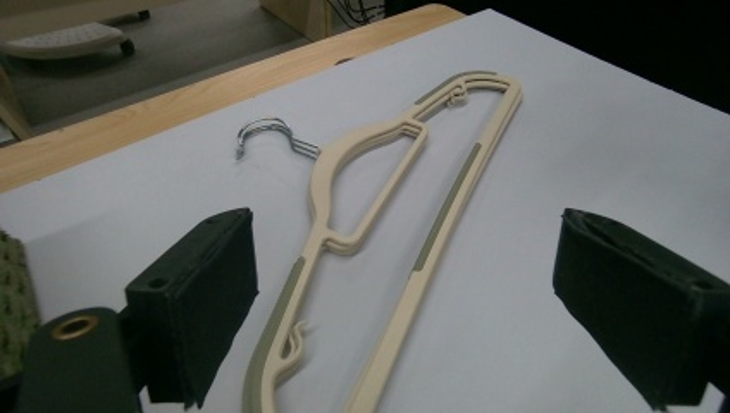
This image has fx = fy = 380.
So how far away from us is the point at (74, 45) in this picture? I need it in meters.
About 1.425 m.
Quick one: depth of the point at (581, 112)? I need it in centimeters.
About 39.7 cm.
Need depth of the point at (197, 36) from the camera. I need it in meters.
About 1.708 m.
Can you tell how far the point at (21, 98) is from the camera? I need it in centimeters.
About 136.6 cm.
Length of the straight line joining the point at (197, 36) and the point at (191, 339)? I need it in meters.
About 1.974 m.
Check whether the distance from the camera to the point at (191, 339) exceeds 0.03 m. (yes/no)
Yes.
